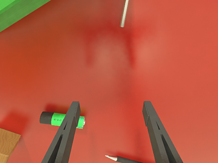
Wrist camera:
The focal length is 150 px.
closer to TCP (the battery/the block seen at <7, 144>) = The battery.
